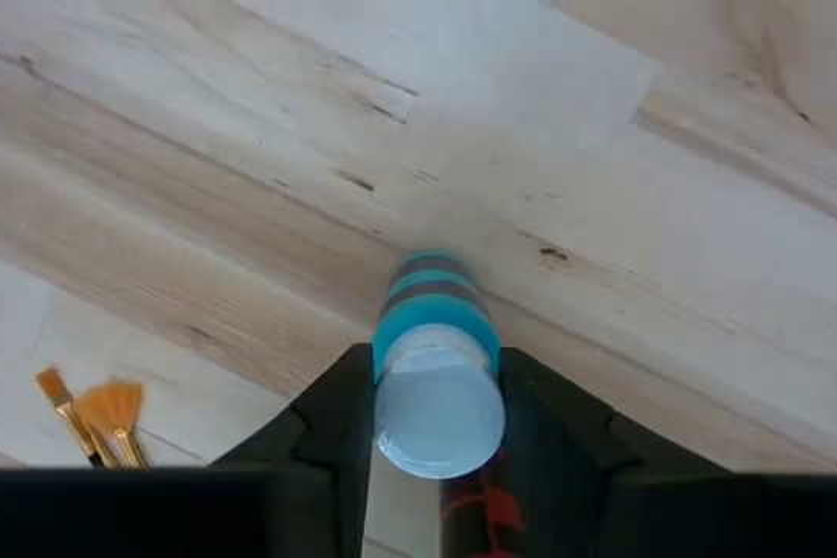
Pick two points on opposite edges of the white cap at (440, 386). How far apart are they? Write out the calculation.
Actual size ~ 3.1 cm
Edge pixels: (440, 324), (440, 478)
Apparent size = 478 - 324 = 154 px
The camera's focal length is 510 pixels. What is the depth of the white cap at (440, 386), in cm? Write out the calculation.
Distance = focal length * actual size / apparent size = 510 * 3.1 / 154 = 10.3 cm
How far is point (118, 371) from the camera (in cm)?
21.3
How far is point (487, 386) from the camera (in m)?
0.099
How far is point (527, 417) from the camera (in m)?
0.083
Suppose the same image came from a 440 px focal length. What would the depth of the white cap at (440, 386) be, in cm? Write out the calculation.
Distance = focal length * actual size / apparent size = 440 * 3.1 / 154 = 8.9 cm
